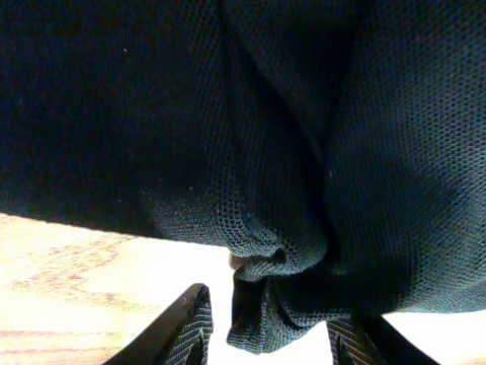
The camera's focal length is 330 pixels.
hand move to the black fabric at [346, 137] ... right by 0.6 inches, up by 2.1 inches, back by 0.4 inches
